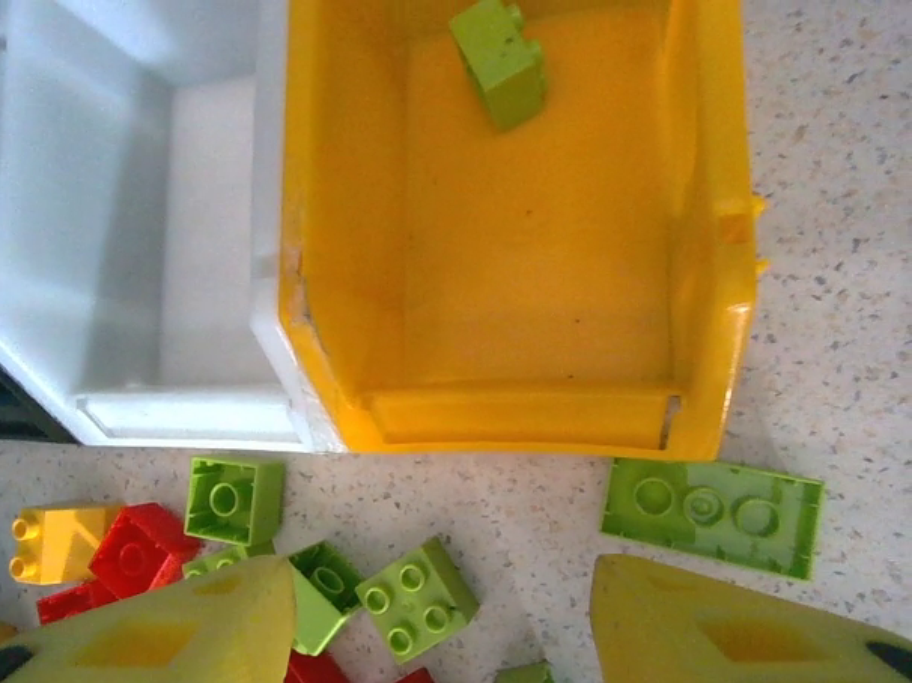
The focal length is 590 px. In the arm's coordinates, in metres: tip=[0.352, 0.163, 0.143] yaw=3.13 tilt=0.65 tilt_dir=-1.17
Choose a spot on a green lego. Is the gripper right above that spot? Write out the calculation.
Green lego: at (419, 601)
Going straight down, the gripper lands at: (543, 503)
Offset right in the picture ≈ -0.043 m
Offset up in the picture ≈ -0.032 m
Picture right, in the arm's axes = (cos(yaw), sin(yaw)) = (cos(3.13), sin(3.13)) = (-1.000, 0.012)
Picture up, in the arm's axes = (-sin(yaw), cos(yaw)) = (-0.012, -1.000)
Move = offset right * picture right + offset up * picture up = -0.043 * (-1.000, 0.012) + (-0.032) * (-0.012, -1.000) = (0.043, 0.031) m
Goal = tip + move = (0.352, 0.163) + (0.043, 0.031) = (0.395, 0.194) m
Distance to move = sqrt(0.043^2 + 0.031^2) = 0.053 m
Lined up (within 0.02 m)? 0.053 >= 0.02, so no
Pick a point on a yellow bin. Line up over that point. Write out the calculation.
Yellow bin: at (536, 286)
Going straight down, the gripper lands at: (543, 503)
Offset right in the picture ≈ 0.001 m
Offset up in the picture ≈ 0.080 m
Picture right, in the arm's axes = (cos(yaw), sin(yaw)) = (cos(3.13), sin(3.13)) = (-1.000, 0.012)
Picture up, in the arm's axes = (-sin(yaw), cos(yaw)) = (-0.012, -1.000)
Move = offset right * picture right + offset up * picture up = 0.001 * (-1.000, 0.012) + 0.080 * (-0.012, -1.000) = (-0.002, -0.080) m
Goal = tip + move = (0.352, 0.163) + (-0.002, -0.080) = (0.350, 0.083) m
Distance to move = sqrt((-0.002)^2 + (-0.080)^2) = 0.080 m
Lined up before moving (within 0.02 m)? 0.080 >= 0.02, so no
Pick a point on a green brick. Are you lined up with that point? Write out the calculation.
Green brick: at (235, 504)
Going straight down, the gripper lands at: (543, 503)
Offset right in the picture ≈ -0.118 m
Offset up in the picture ≈ 0.000 m
Picture right, in the arm's axes = (cos(yaw), sin(yaw)) = (cos(3.13), sin(3.13)) = (-1.000, 0.012)
Picture up, in the arm's axes = (-sin(yaw), cos(yaw)) = (-0.012, -1.000)
Move = offset right * picture right + offset up * picture up = -0.118 * (-1.000, 0.012) + 0.000 * (-0.012, -1.000) = (0.118, -0.001) m
Goal = tip + move = (0.352, 0.163) + (0.118, -0.001) = (0.470, 0.162) m
Distance to move = sqrt(0.118^2 + (-0.001)^2) = 0.118 m
Lined up (within 0.02 m)? 0.118 >= 0.02, so no
